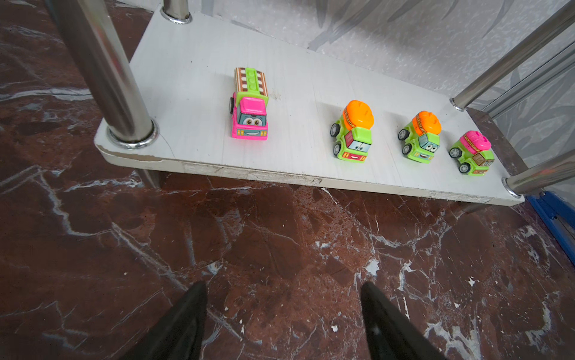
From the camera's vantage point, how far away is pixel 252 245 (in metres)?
0.200

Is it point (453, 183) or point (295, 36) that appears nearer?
point (453, 183)

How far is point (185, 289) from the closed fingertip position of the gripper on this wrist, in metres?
0.115

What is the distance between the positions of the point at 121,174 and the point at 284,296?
0.188m

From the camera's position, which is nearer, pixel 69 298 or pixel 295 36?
pixel 69 298

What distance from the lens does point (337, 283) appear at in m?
0.210

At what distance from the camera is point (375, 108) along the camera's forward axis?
270 mm

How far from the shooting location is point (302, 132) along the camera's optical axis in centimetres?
20.3

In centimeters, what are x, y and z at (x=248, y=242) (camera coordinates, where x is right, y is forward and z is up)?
(-3.8, 20.0, -5.8)

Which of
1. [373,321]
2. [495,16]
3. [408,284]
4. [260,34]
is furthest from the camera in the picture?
[495,16]

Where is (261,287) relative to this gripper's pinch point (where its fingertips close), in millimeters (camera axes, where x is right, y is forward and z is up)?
(-22, 91, -42)

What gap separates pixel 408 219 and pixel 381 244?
0.224 feet

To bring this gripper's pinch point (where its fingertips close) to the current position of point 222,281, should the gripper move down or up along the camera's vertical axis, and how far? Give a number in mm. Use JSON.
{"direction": "down", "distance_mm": 33}

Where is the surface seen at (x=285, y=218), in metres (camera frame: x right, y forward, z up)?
(-0.001, 0.225, -0.041)

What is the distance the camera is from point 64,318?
0.451ft

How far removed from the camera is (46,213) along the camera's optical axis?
0.160 meters

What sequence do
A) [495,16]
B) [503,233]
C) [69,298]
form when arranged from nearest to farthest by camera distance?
[69,298] → [503,233] → [495,16]

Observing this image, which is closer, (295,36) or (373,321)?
(373,321)

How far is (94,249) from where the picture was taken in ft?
0.523

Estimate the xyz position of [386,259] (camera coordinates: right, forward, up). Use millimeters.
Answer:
(120, 243, -90)

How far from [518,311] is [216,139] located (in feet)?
1.424

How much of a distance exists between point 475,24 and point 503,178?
34.1 centimetres

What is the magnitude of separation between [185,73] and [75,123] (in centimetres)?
12.2

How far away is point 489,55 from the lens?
485 mm

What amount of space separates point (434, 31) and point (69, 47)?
1.909ft

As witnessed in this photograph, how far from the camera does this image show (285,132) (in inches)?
7.67

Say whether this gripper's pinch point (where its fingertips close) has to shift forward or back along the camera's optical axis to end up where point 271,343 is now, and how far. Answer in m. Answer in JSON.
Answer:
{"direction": "forward", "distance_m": 0.074}
